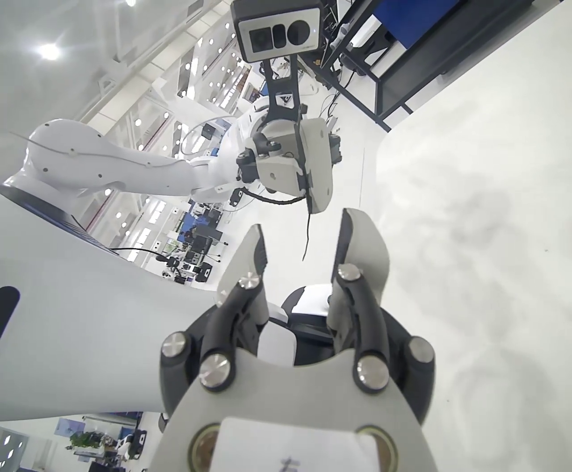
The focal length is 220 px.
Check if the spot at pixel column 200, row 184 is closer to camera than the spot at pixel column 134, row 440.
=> yes
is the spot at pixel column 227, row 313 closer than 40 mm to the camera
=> no
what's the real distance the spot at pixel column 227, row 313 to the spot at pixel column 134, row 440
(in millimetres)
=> ~5369 mm
